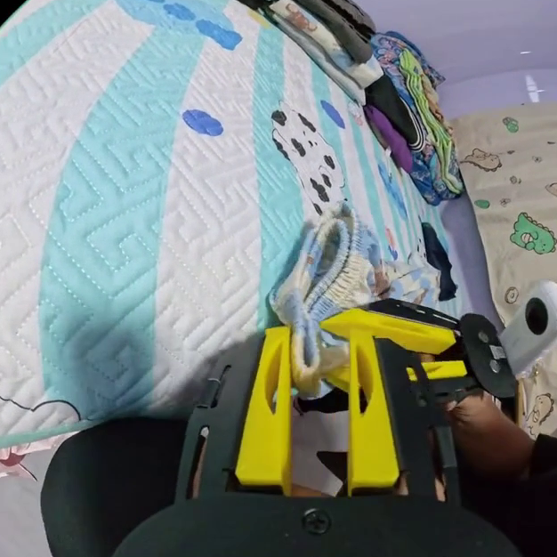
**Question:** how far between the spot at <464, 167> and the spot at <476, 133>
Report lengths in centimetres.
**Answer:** 35.6 cm.

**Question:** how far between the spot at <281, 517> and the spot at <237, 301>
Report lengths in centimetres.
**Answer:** 16.5 cm.

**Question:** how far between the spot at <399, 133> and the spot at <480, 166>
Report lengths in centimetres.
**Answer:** 105.6 cm.

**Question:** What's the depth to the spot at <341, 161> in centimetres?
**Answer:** 50.1 cm.

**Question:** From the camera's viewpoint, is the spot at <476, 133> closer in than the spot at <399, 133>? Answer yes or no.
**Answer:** No.

